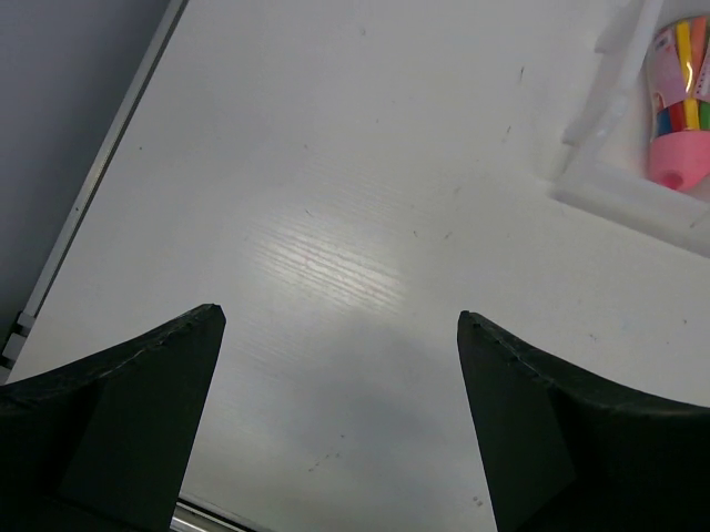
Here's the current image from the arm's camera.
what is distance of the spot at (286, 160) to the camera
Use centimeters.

36.6 centimeters

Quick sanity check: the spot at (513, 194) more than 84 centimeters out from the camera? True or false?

false

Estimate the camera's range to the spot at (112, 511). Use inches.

3.4 inches

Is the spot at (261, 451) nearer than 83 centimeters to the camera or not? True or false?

true

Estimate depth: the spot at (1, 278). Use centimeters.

36.8 centimeters

